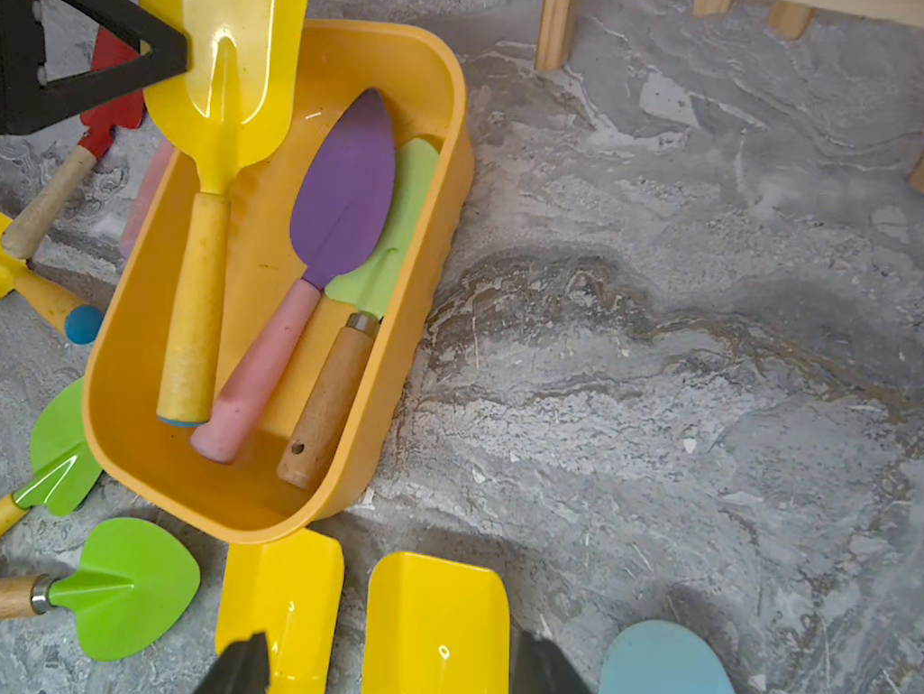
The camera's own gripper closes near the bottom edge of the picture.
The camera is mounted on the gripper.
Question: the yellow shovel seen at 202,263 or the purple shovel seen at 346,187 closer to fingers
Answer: Of the yellow shovel seen at 202,263 and the purple shovel seen at 346,187, the one with less distance to the fingertips is the yellow shovel.

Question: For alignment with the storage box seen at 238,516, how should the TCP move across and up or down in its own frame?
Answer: The in-plane displacement from the gripper axis to the storage box seen at 238,516 amounts to 0.075 meters to the left and 0.112 meters down.

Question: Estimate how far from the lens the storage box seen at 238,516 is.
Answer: The range from the camera to the storage box seen at 238,516 is 0.282 meters.

